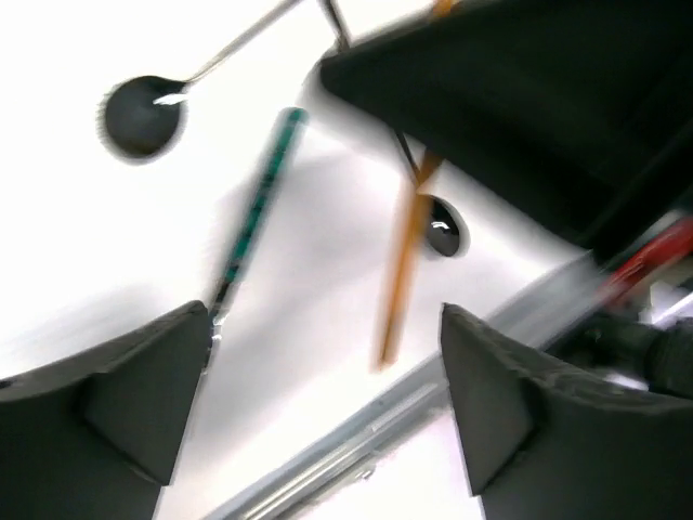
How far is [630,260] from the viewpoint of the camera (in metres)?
0.091

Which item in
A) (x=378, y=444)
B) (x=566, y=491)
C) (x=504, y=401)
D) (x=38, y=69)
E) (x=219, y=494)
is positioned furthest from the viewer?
(x=378, y=444)

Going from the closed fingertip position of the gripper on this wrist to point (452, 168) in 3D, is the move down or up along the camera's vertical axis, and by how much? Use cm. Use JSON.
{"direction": "up", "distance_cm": 4.1}

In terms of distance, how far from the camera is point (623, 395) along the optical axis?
69mm

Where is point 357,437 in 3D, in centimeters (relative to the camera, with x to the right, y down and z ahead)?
(1.6, 14.1, 34.6)

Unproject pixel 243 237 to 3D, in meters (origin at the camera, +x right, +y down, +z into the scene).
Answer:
(-0.058, -0.016, 0.260)

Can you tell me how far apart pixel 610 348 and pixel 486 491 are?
43.0 cm

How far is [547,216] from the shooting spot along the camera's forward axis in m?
0.101

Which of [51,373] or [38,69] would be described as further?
[38,69]

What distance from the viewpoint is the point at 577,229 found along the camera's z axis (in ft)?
0.321

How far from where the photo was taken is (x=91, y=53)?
0.707ft

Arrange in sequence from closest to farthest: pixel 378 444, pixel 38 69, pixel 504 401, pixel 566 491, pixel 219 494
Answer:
pixel 566 491 < pixel 504 401 < pixel 38 69 < pixel 219 494 < pixel 378 444

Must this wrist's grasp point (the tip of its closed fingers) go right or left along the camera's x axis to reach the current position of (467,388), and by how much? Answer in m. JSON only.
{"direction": "right", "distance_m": 0.040}

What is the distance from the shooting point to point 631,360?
0.425m

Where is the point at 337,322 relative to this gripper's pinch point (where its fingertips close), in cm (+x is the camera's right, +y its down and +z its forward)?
(0.5, 2.6, 16.6)

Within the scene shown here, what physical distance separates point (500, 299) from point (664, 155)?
33.8cm

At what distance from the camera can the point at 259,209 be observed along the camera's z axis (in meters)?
0.264

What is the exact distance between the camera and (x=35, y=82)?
0.206 meters

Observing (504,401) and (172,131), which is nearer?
(504,401)

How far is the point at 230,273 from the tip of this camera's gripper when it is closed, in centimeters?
12.6

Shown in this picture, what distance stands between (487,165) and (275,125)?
0.192 metres

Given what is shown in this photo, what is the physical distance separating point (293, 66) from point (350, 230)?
0.376 ft

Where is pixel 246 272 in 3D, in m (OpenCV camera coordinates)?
(-0.059, 0.005, 0.275)

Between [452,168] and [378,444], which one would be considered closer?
[452,168]

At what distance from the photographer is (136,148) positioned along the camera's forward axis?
21.5 centimetres

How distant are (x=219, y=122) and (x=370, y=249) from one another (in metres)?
0.138
